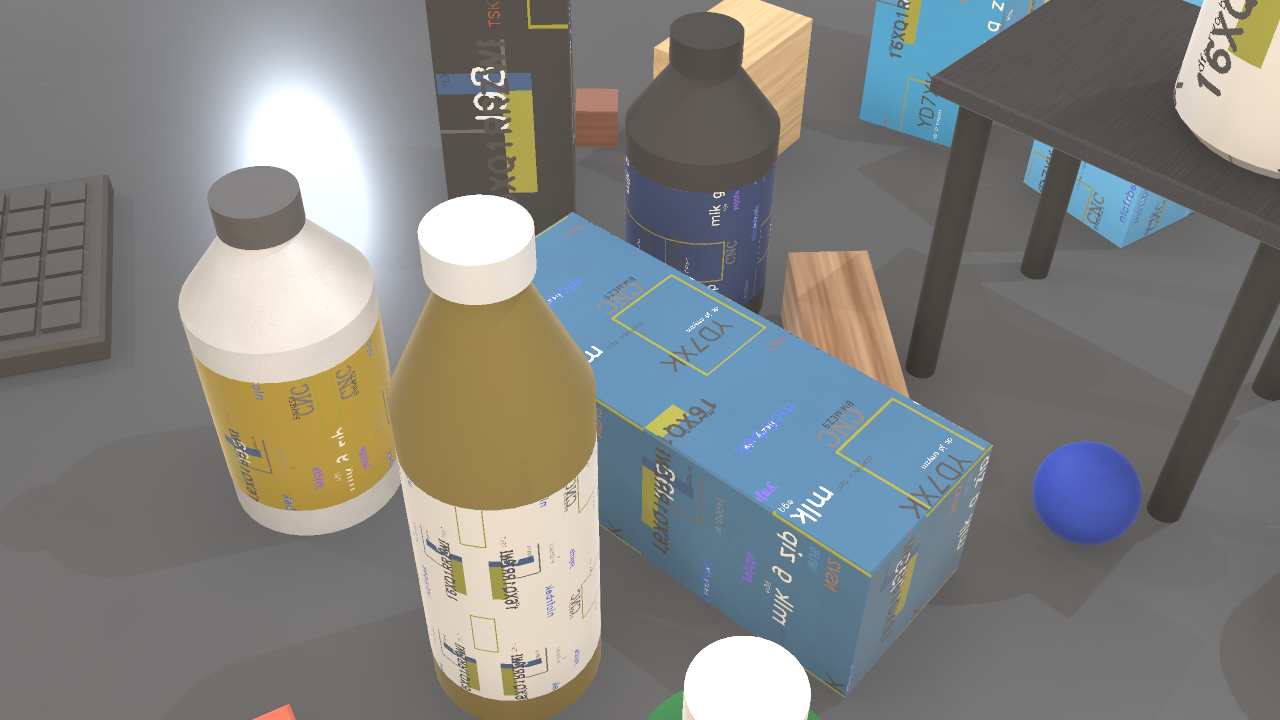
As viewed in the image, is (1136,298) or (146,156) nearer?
(1136,298)

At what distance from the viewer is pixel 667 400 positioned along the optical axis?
453mm

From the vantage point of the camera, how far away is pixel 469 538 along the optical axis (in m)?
0.37

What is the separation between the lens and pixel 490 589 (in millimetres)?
386

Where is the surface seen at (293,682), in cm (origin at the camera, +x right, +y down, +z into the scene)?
(-12.2, 11.4, 45.0)

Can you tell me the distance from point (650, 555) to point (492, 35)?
22.5cm

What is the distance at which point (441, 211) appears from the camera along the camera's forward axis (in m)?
0.34

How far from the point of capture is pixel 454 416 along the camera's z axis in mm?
344

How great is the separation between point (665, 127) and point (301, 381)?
180 millimetres

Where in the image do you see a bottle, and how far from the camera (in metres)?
(704,162), 0.516 metres

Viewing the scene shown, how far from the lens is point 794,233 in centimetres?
64.0

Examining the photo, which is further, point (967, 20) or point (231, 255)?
point (967, 20)

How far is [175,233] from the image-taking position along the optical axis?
2.086 ft

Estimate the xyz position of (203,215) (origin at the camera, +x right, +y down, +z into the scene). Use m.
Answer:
(-0.221, -0.073, 0.647)

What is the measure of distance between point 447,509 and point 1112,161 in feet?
0.83

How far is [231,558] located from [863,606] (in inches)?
9.52

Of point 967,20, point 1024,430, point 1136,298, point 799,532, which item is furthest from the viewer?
point 967,20

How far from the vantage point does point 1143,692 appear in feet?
1.48
